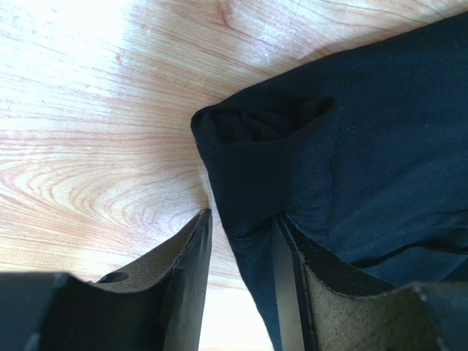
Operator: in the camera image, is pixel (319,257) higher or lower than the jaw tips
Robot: In the camera image, pixel (319,257) appears lower than the jaw tips.
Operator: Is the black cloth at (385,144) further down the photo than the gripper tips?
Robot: No.
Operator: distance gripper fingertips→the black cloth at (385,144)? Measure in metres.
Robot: The black cloth at (385,144) lies roughly 0.074 metres from the fingertips.
